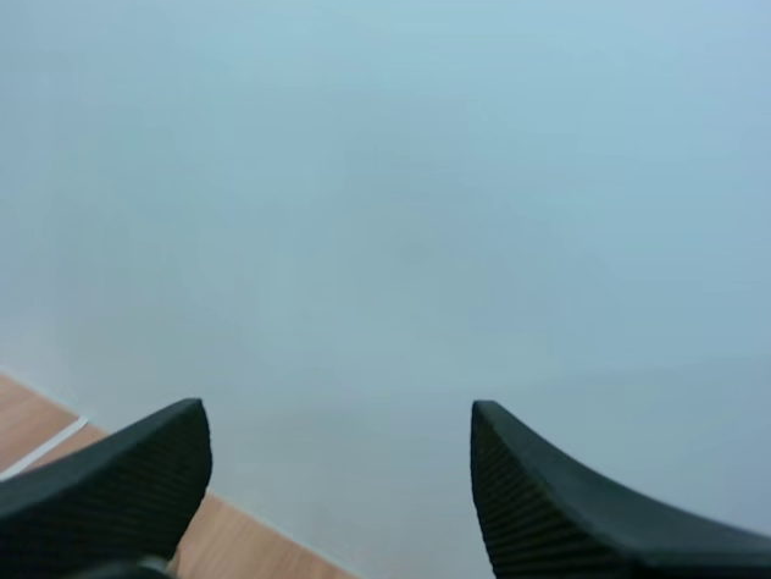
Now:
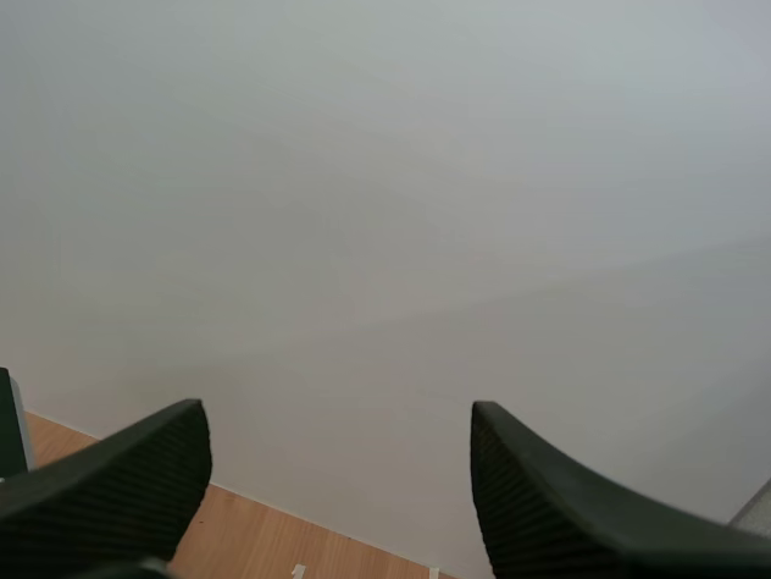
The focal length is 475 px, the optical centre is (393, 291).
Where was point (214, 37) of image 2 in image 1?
out of view
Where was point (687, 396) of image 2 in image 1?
out of view
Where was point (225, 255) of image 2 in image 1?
[423, 220]
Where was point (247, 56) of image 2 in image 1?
out of view
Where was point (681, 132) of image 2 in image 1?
out of view
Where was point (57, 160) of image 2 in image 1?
[209, 64]
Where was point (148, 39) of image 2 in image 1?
out of view
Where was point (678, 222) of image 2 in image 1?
out of view
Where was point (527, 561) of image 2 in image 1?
on the gripper
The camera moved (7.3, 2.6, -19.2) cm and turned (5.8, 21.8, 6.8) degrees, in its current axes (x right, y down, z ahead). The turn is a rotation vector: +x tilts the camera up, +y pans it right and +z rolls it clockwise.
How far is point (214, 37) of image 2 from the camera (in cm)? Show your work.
In image 1: out of view, so can't triangulate
Depth: about 37.9 cm
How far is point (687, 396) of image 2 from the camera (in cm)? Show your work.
In image 1: out of view, so can't triangulate
Depth: about 45.4 cm
